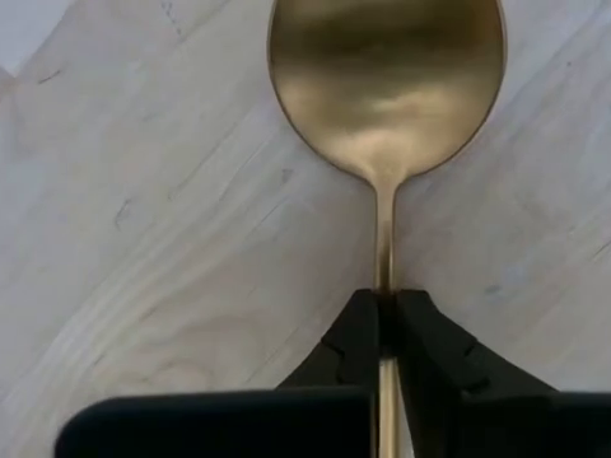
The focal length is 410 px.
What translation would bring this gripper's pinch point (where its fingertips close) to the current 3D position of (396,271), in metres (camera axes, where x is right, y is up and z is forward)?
(0.000, 0.011, -0.017)

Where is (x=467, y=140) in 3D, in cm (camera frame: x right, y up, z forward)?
(3.4, 1.8, 8.3)

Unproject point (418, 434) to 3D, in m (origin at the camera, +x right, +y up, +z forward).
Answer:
(0.022, -0.040, 0.077)

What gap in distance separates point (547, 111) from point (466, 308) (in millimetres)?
46

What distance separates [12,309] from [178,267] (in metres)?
0.04

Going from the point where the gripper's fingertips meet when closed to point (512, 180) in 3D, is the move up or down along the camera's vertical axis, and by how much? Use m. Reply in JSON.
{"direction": "up", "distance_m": 0.031}

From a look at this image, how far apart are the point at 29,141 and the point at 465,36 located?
9.5cm

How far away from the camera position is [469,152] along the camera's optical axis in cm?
8.5

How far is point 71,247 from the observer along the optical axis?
0.10 metres

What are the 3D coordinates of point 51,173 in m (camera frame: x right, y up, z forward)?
(-0.055, 0.012, 0.096)

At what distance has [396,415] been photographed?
9.5 centimetres

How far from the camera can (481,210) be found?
3.41 inches

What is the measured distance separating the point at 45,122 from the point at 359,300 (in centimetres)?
7.9

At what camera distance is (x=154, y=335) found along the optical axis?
0.10 meters

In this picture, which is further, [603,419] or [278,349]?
[278,349]

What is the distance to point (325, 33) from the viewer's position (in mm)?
83

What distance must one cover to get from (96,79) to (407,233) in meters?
0.07

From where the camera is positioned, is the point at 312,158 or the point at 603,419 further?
the point at 312,158

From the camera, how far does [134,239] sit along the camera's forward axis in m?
0.10

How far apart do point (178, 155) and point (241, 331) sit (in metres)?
0.04

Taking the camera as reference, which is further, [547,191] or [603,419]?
[547,191]

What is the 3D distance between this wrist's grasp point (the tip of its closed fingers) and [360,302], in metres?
0.02

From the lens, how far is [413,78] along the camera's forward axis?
0.08 meters

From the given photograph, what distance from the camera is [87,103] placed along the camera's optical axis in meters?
0.09

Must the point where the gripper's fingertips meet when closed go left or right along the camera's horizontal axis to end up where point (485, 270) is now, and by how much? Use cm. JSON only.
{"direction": "right", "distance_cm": 2.0}
